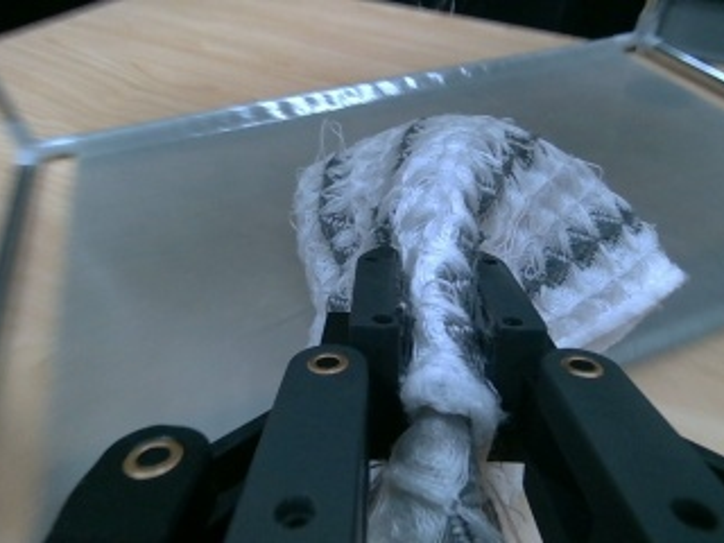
Give the 3D distance separating the cloth at (494,213) and pixel (225,381). Roughly is fine. Answer: 13cm
Based on this photo, what's the distance between pixel (446,326) and pixel (636,358)? Roughly is fine. Answer: 15cm
In this photo, does the cloth at (494,213) lie less than 6cm from the point the shot was taken from? Return a boolean. Answer: false
